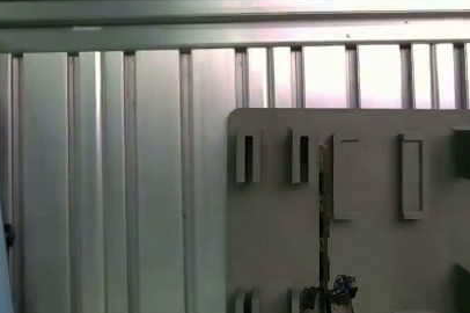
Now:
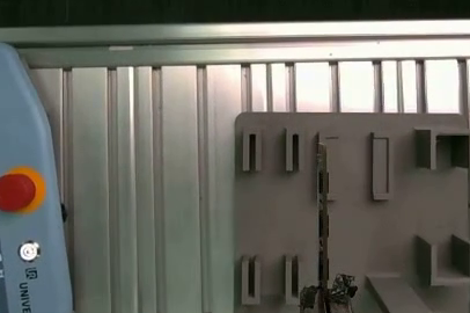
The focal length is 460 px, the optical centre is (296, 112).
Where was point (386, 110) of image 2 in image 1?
[417, 106]
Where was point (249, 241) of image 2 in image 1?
[246, 272]
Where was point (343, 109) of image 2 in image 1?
[363, 104]
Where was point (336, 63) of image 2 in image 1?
[354, 46]
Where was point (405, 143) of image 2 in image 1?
[442, 147]
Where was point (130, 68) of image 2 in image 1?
[96, 54]
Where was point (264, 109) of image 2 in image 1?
[264, 105]
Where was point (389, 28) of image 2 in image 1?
[421, 3]
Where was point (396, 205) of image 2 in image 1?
[432, 227]
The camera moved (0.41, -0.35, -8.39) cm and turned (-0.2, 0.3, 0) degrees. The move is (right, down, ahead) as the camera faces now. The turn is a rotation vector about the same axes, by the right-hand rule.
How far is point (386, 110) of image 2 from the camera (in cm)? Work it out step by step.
Same point in image 1: (417, 106)
Lens distortion: small
Corrected for the turn = (417, 106) rotated by (0.2, -0.3, 0) degrees = (414, 104)
Shift in x = 414 - 386 = 28 px
Pixels from centre = 414 - 296 = 118 px
Depth = (focal length × move right - pixels from centre × move ahead) / shift = (460 × 0.41 - 118 × (-8.39)) / 28 = (188.6 - (-990.02)) / 28 = 1178.62 / 28 = 42.1 cm
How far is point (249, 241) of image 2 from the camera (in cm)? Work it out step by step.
Same point in image 1: (246, 272)
Lens distortion: small
Corrected for the turn = (246, 272) rotated by (0.2, -0.3, 0) degrees = (244, 270)
Shift in y = 270 - 241 = 29 px
Pixels from centre = 270 - 112 = 158 px
Depth = (focal length × move down - pixels from centre × move ahead) / shift = (460 × (-0.35) - 158 × (-8.39)) / 29 = (-161 - (-1325.62)) / 29 = 1164.62 / 29 = 40.2 cm
